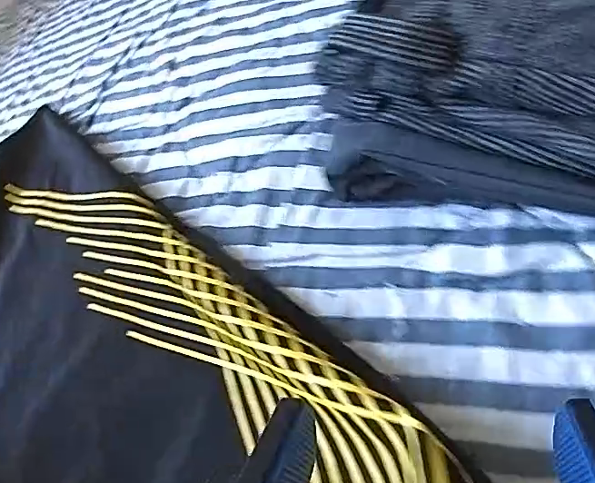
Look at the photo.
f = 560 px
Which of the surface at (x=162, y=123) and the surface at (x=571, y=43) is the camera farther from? the surface at (x=162, y=123)
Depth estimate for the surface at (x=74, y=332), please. 271 mm
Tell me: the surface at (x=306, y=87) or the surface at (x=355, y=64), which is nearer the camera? the surface at (x=355, y=64)
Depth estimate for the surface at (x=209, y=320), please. 221 mm
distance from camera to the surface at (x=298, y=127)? 284 mm
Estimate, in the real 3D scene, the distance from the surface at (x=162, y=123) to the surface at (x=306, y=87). 108 mm
